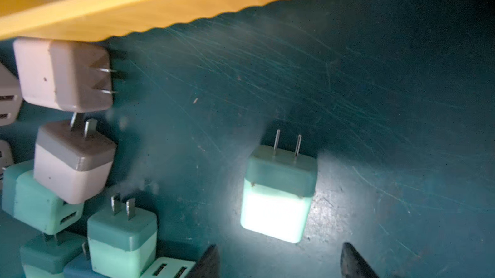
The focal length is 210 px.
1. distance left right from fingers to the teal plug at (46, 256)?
My estimate is 7 inches left.
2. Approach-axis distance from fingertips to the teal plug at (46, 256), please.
About 2 inches.
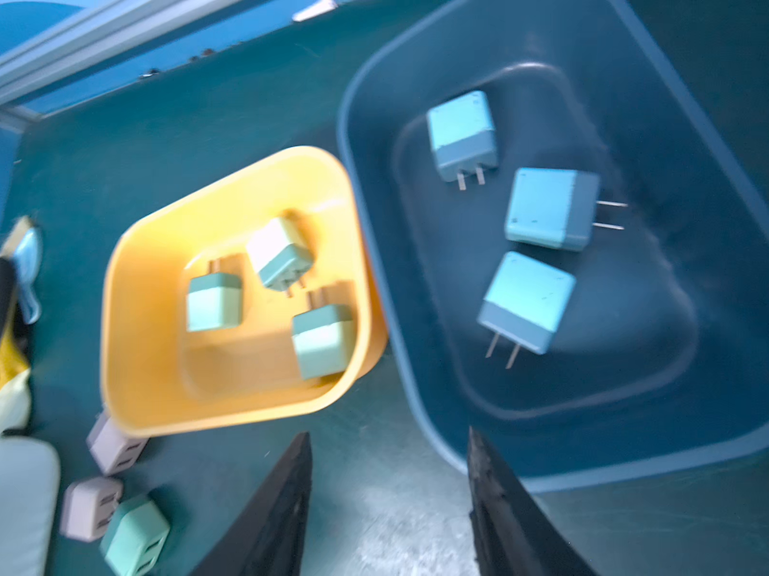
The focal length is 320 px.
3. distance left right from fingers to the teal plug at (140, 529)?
My estimate is 8 inches left.
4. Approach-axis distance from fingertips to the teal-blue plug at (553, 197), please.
About 5 inches.
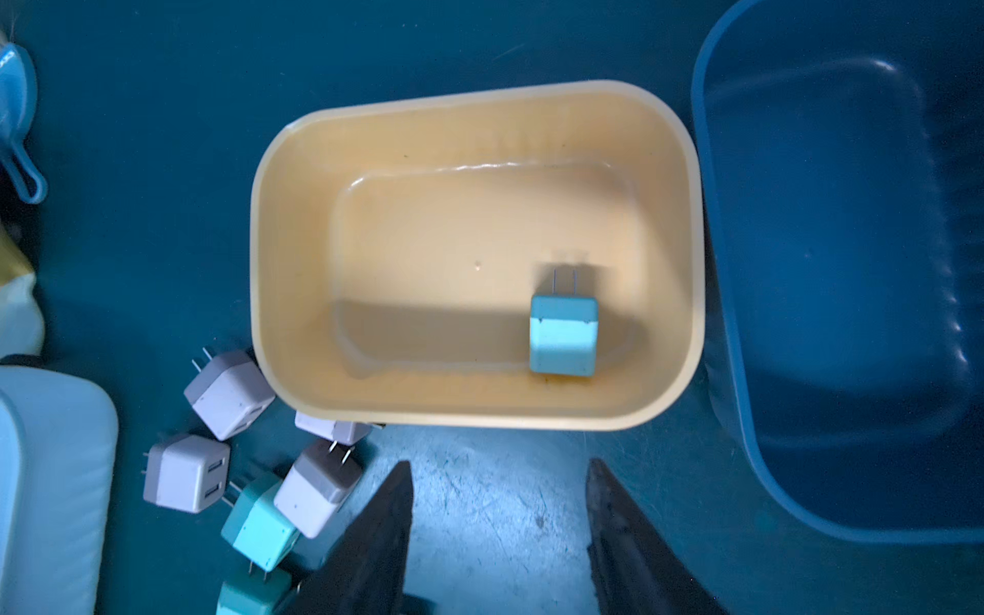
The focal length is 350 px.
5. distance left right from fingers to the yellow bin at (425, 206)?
My estimate is 2 inches left.
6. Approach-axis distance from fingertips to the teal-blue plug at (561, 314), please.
About 5 inches.
